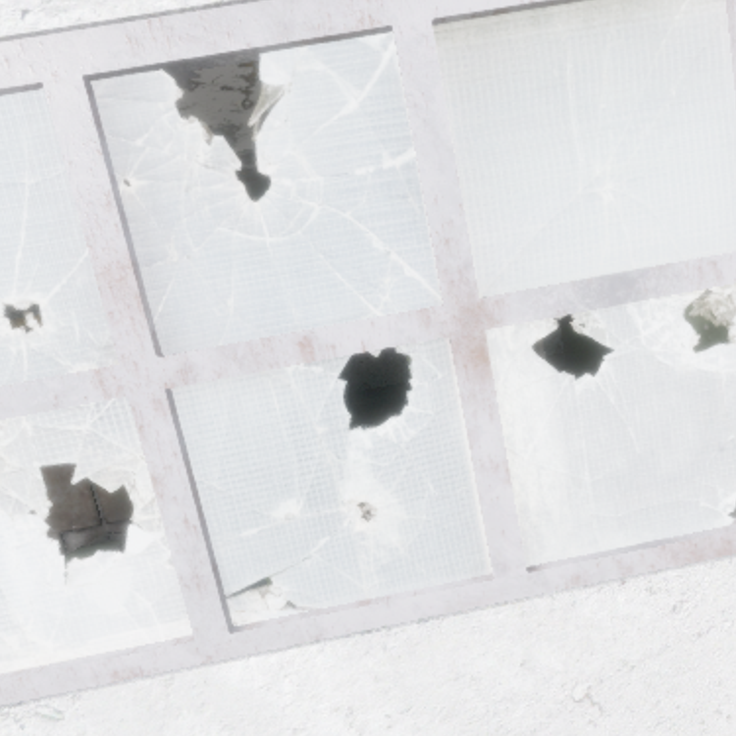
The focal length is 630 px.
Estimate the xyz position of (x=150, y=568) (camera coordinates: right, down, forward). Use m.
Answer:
(-3.11, 2.97, 9.77)

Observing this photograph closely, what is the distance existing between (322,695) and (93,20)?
2754 millimetres

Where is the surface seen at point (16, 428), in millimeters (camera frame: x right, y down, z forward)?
(-4775, 879, 9619)

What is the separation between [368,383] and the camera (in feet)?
68.8

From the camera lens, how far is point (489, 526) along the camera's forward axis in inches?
102

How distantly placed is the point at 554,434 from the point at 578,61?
5.61 metres

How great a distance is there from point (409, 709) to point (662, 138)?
50.7 ft

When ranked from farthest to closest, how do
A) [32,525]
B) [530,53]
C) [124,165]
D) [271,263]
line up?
[271,263] → [124,165] → [32,525] → [530,53]

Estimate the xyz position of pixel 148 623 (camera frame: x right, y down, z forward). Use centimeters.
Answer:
(-310, 373, 961)

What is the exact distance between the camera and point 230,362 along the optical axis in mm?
2601

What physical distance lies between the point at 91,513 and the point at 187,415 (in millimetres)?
1997

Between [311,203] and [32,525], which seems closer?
[32,525]

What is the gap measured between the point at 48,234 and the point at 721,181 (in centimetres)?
1554

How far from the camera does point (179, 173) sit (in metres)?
12.6

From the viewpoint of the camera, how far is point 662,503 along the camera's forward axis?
9346mm

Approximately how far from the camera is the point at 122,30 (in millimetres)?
2489

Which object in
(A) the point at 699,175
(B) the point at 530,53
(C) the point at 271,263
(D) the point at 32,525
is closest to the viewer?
(B) the point at 530,53

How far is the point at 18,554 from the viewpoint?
936 centimetres

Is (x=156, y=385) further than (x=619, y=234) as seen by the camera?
No

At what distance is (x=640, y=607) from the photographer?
2.55 meters

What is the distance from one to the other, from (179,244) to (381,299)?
6.46 metres

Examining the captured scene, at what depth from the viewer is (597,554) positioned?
2.61 metres

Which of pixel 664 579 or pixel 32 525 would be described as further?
pixel 32 525
